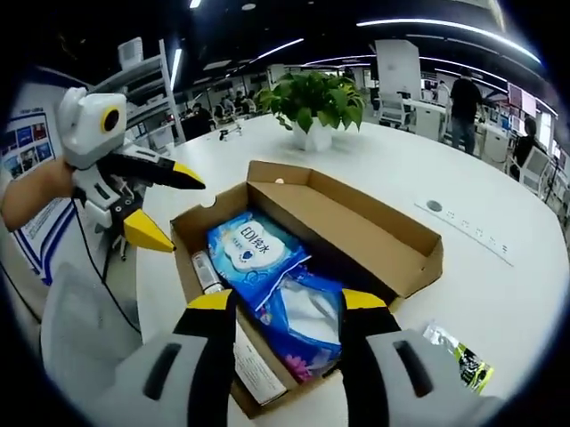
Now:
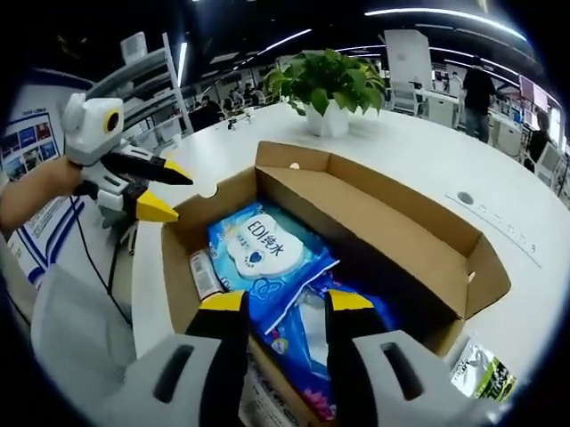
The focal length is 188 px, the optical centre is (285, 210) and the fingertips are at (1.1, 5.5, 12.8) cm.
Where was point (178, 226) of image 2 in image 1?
[182, 230]
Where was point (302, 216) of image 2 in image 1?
[284, 223]
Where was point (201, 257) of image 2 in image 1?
[202, 256]
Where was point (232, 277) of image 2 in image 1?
[228, 271]
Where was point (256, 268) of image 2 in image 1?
[248, 263]
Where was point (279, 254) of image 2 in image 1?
[265, 252]
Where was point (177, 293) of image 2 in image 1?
[187, 281]
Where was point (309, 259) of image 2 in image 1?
[289, 255]
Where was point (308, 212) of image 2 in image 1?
[289, 220]
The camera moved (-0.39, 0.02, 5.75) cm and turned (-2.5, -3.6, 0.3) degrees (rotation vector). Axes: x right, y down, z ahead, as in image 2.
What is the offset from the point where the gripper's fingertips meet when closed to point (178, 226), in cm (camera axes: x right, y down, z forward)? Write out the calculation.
Same point in image 1: (182, 230)
Lens distortion: large, but it has little effect on this depth
With the camera's turn undone = (182, 230) rotated by (2.5, 3.6, -0.3) degrees = (197, 222)
Shift in x = 197 - 178 = 19 px
Pixels from centre = 197 - 285 = -88 px
Depth = (focal length * move right - pixels from centre * move ahead) / shift = (188 * (-0.39) - (-88) * 5.75) / 19 = (-73.32 - (-506)) / 19 = 432.68 / 19 = 22.8 cm
Right of the camera: about -14.7 cm
Down from the camera: about 2.2 cm
Offset = (right, down, depth) - fingertips = (-14.7, 2.2, 22.8) - (1.1, 5.5, 12.8) = (-15.8, -3.3, 10.0) cm
Would the fingertips close on that exact spot? no
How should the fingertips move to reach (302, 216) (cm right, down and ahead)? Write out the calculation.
Same point in image 1: (284, 223)
Lens distortion: small
With the camera's turn undone = (284, 223) rotated by (2.5, 3.6, -0.3) degrees = (296, 215)
Shift in x = 296 - 302 = -6 px, too small to triangulate
Depth: about 20.2 cm
Right of the camera = (x - centre x) * depth / focal length = (302 - 285) * 20.2 / 188 = 1.8 cm
Down from the camera = (y - centre y) * depth / focal length = (216 - 210) * 20.2 / 188 = 0.6 cm
Offset = (right, down, depth) - fingertips = (1.8, 0.6, 20.2) - (1.1, 5.5, 12.8) = (0.7, -4.9, 7.4) cm
Would the fingertips close on that exact spot? no
